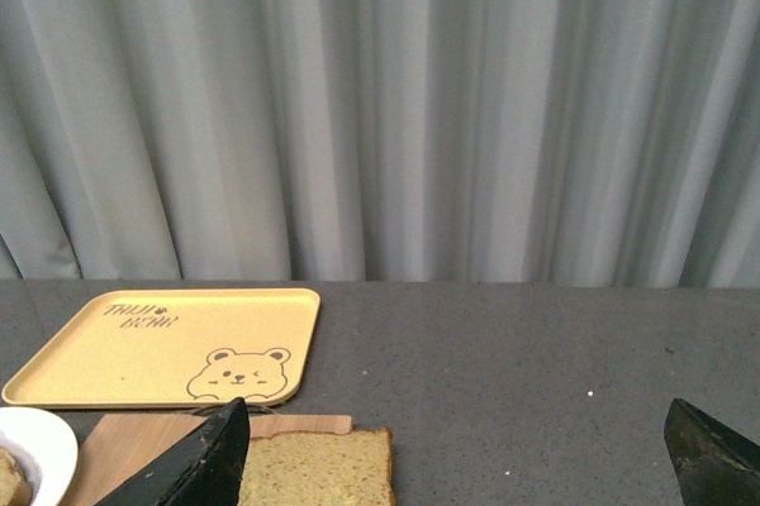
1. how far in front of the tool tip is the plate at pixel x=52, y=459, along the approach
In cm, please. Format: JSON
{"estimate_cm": 21.1}
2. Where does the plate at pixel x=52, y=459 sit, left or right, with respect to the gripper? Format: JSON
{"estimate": "left"}
